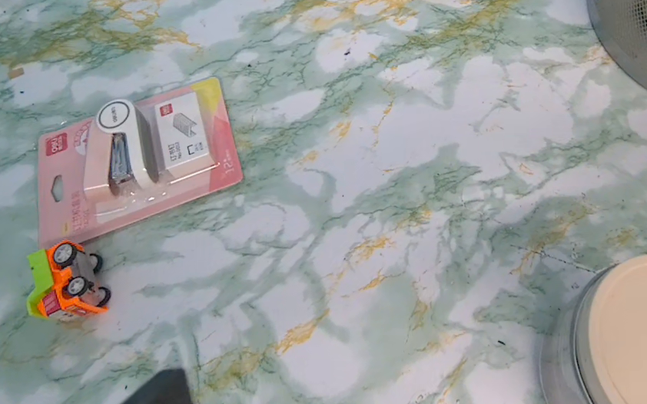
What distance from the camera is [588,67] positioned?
1.331 feet

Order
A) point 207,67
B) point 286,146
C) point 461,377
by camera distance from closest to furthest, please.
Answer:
point 461,377, point 286,146, point 207,67

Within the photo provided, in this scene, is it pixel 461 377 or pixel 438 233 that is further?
pixel 438 233

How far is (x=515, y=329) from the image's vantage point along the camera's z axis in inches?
13.58

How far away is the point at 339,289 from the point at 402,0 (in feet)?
0.831

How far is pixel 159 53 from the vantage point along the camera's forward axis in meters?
0.469

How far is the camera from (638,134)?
37.9 cm

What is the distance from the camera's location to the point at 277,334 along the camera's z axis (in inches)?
14.53

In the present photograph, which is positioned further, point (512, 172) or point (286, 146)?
point (286, 146)

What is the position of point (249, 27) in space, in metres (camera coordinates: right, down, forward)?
(-0.064, -0.150, 0.468)

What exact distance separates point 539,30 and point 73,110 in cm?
40.0

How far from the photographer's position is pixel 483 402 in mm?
333

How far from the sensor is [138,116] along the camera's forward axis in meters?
0.421

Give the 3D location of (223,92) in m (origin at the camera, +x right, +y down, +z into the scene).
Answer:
(-0.079, -0.088, 0.444)

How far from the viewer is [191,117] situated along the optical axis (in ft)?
1.402

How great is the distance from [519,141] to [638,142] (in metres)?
0.098

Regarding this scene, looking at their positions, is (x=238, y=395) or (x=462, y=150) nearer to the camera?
(x=238, y=395)

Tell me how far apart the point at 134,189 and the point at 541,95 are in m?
0.326

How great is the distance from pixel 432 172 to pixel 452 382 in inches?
5.42

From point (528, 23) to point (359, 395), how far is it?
319 mm

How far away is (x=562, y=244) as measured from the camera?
1.177 ft

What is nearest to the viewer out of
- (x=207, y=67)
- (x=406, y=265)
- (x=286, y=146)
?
(x=406, y=265)

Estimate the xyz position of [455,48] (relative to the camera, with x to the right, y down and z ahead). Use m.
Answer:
(0.117, -0.128, 0.432)
